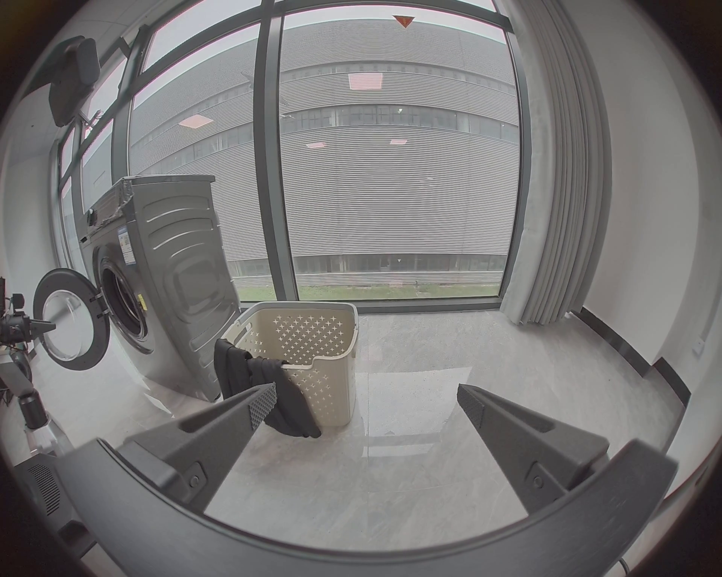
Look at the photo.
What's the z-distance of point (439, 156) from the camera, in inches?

Estimated at 35.4 in.

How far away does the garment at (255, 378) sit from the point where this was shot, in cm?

Its depth is about 42.5 cm.

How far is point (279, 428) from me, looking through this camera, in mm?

Point (279, 428) sits about 478 mm away.

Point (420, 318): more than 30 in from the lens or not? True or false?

true

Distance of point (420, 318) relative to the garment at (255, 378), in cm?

roughly 96.1 cm

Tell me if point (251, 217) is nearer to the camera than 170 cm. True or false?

true

